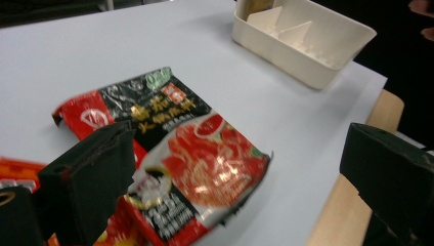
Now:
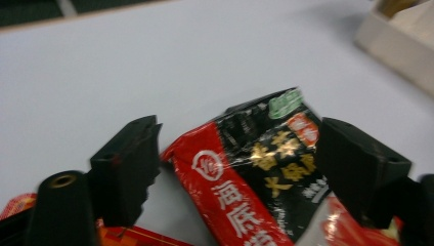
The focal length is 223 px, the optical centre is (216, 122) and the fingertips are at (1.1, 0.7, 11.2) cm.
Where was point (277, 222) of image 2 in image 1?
[141, 145]
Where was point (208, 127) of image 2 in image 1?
[93, 94]
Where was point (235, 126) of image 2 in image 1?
[118, 93]
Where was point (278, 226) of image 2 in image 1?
[141, 146]
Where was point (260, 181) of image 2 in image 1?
[135, 126]
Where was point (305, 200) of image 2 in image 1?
[163, 131]
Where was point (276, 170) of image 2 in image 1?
[148, 119]
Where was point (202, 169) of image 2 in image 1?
[89, 121]
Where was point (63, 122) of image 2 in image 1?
out of view
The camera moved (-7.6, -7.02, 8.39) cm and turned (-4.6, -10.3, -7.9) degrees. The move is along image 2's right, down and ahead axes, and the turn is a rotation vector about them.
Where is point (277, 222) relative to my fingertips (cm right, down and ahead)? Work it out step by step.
Match in image 1: (141, 145)
Lens distortion: small
With the camera's turn undone = (141, 145) rotated by (4.6, 10.3, 7.9) degrees = (182, 119)
Shift in y = 119 − 222 = -103 px
Pixels from centre = 119 − 122 = -3 px
Depth = (focal length × move down − pixels from centre × move ahead) / shift = (223 × (-7.02) − (-3) × 8.39) / (-103) = (-1565.46 − (-25.17)) / (-103) = -1540.29 / (-103) = 15.0 cm
Right of the camera = (x − centre x) × depth / focal length = (277 − 216) × 15.0 / 223 = 4.1 cm
Down from the camera = (y − centre y) × depth / focal length = (222 − 122) × 15.0 / 223 = 6.7 cm
From the fingertips = (right, down, depth) − fingertips = (4.1, 6.7, 15.0) − (1.1, 0.7, 11.2) = (3.0, 6.0, 3.8) cm
Between the fingers? no
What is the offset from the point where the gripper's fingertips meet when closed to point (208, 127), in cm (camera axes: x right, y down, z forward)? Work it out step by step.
Match in image 1: (93, 94)
Lens distortion: small
With the camera's turn undone = (93, 94) rotated by (4.6, 10.3, 7.9) degrees = (145, 65)
Shift in x = 145 − 208 = -63 px
Pixels from centre = 145 − 216 = -71 px
Depth = (focal length × move right − pixels from centre × move ahead) / shift = (223 × (-7.6) − (-71) × 8.39) / (-63) = (-1694.8 − (-595.69)) / (-63) = -1099.11 / (-63) = 17.4 cm
Right of the camera = (x − centre x) × depth / focal length = (208 − 216) × 17.4 / 223 = -0.6 cm
Down from the camera = (y − centre y) × depth / focal length = (127 − 122) × 17.4 / 223 = 0.4 cm
From the fingertips = (right, down, depth) − fingertips = (-0.6, 0.4, 17.4) − (1.1, 0.7, 11.2) = (-1.7, -0.3, 6.2) cm
Between the fingers? no
